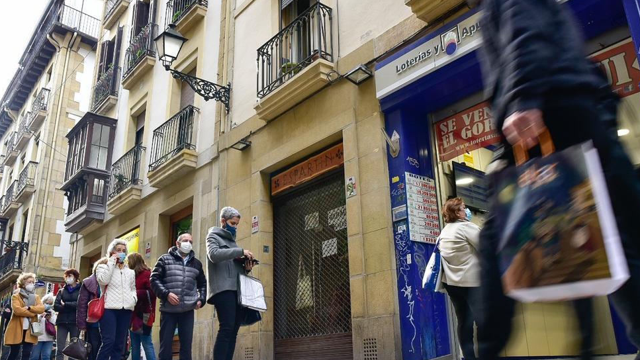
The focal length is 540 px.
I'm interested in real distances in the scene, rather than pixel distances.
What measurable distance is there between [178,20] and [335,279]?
8337mm

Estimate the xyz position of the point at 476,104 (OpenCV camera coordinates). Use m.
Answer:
(2.06, -0.99, 7.08)

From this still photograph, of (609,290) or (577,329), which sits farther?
(577,329)

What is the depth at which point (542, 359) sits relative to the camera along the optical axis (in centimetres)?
652

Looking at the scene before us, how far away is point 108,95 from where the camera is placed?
16.8 m

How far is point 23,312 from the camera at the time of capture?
7410 mm

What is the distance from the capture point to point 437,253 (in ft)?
16.9

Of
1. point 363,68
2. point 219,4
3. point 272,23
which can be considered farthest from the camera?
point 219,4

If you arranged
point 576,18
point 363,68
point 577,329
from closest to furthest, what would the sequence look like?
1. point 577,329
2. point 576,18
3. point 363,68

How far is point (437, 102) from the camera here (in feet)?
24.2

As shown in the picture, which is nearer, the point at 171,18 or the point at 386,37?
the point at 386,37

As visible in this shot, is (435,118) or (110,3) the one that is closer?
(435,118)

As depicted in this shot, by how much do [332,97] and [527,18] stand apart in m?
6.64

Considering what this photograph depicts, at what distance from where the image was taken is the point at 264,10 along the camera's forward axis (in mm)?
10507

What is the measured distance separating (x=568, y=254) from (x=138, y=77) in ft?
49.6

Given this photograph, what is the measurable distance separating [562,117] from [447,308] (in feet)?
18.1

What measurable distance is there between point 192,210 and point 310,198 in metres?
3.81

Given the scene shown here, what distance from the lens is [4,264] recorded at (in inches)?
937

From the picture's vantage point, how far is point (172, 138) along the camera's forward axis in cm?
1239

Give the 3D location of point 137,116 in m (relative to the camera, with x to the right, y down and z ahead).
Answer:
(-5.18, -1.80, 15.43)

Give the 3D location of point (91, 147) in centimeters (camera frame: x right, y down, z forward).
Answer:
(-661, -95, 1569)

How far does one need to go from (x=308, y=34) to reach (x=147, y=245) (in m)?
6.39

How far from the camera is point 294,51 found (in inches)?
365
